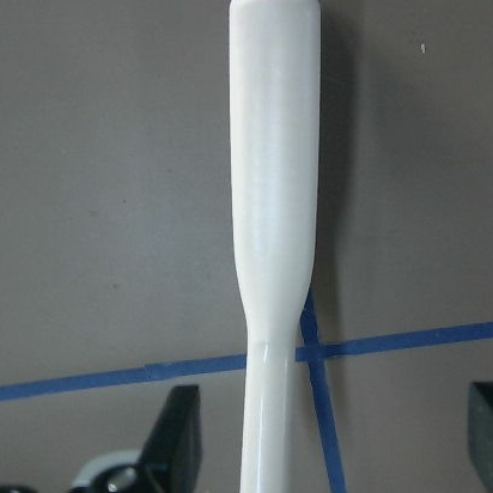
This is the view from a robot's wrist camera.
the white brush handle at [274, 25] axial distance ahead of gripper: 2.9 inches
the white brush handle lateral side vs the fingertips: Left
